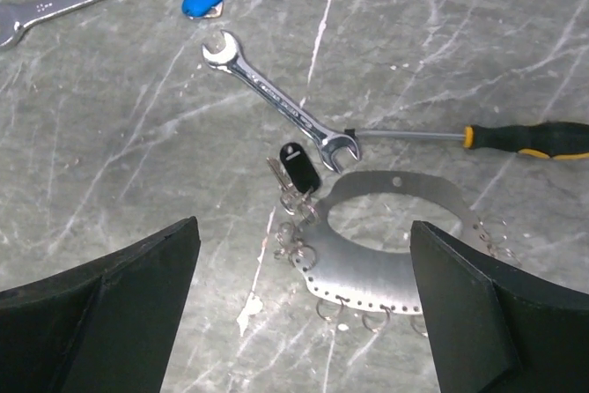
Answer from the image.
Q: Treated as a south-up map, would the slim silver spanner at x=228, y=62 lie to the north of the yellow-and-black-handled screwdriver at x=552, y=139?
A: no
Q: Is the yellow-and-black-handled screwdriver at x=552, y=139's pixel x-coordinate greater than half the image width?
A: yes
Q: Would a gripper entering from the right border of the photo reach the yellow-and-black-handled screwdriver at x=552, y=139 sooner than one entering from the left border?
A: yes
